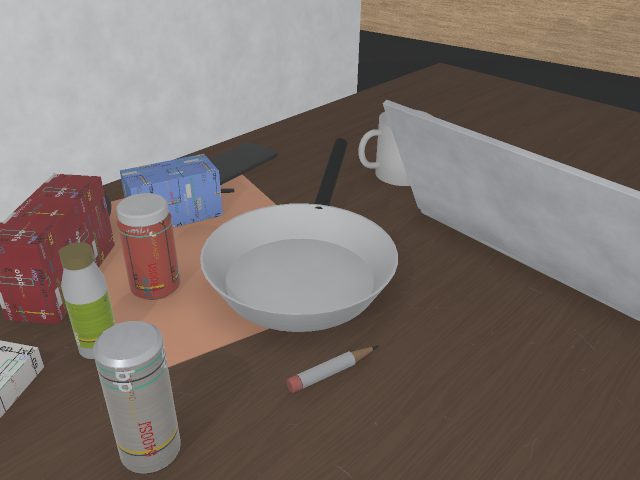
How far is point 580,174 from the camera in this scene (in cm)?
58.8

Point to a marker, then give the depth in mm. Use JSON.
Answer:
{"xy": [326, 369], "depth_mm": 613}

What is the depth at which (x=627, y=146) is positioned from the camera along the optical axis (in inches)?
44.45

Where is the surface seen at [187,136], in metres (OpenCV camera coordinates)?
(-0.313, -0.244, 1.418)

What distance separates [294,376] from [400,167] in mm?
469

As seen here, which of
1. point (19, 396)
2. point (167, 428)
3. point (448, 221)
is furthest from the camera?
point (448, 221)

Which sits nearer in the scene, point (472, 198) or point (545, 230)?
point (545, 230)

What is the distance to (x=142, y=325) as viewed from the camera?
1.590 ft

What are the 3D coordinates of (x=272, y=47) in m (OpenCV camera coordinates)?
(-0.119, -0.482, 1.506)

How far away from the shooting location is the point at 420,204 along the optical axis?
0.893m

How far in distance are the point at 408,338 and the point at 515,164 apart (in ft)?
0.733

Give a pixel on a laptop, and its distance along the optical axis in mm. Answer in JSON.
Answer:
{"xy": [525, 206], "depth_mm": 695}

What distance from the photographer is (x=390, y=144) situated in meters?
0.953

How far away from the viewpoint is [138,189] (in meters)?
0.808

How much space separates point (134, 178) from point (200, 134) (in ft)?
2.101

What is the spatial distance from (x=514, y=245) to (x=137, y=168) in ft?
1.734

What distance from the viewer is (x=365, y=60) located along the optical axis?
12.282 feet

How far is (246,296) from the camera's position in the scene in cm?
72.5

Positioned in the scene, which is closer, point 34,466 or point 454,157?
point 34,466
